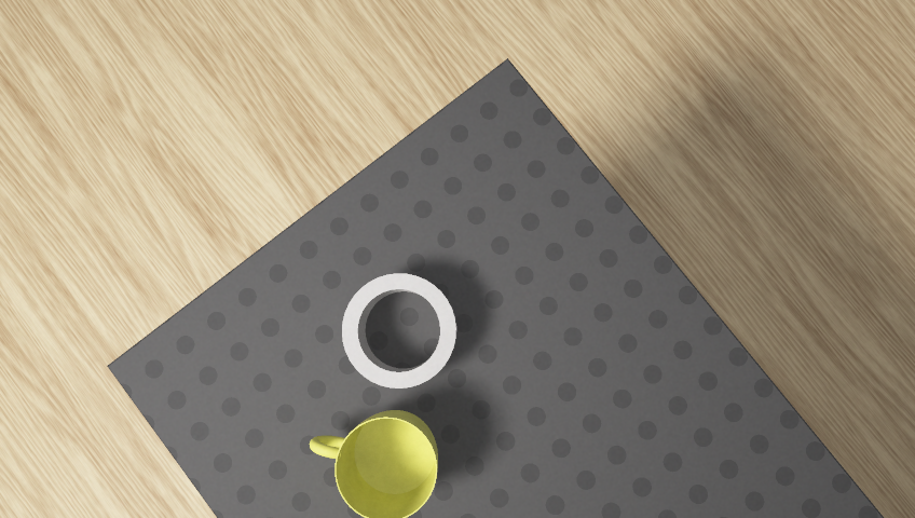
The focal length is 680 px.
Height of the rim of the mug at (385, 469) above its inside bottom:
0.075 meters
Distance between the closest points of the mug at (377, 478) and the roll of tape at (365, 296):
0.022 meters
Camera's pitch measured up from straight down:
5 degrees
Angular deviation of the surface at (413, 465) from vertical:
90 degrees
